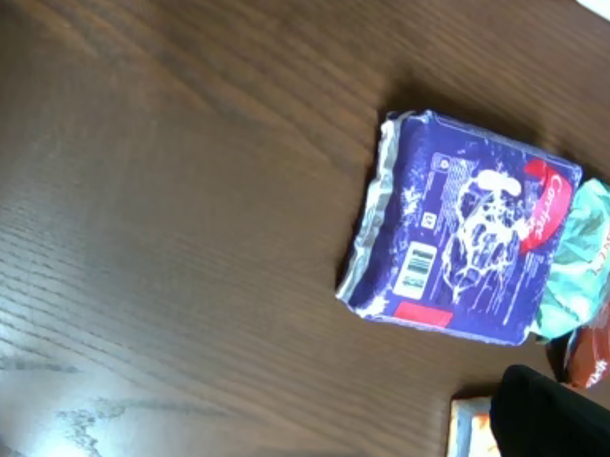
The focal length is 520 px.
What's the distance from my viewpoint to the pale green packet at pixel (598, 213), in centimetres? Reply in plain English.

Relative to the camera, the pale green packet at pixel (598, 213) sits at a depth of 34.9 cm.

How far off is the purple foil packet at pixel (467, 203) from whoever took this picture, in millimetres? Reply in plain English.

The range from the camera to the purple foil packet at pixel (467, 203) is 302 mm.

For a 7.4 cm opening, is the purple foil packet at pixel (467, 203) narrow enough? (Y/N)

N.

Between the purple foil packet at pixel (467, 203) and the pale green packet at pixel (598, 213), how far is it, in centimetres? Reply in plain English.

The actual distance between the pale green packet at pixel (598, 213) and the purple foil packet at pixel (467, 203) is close to 12.1 cm.

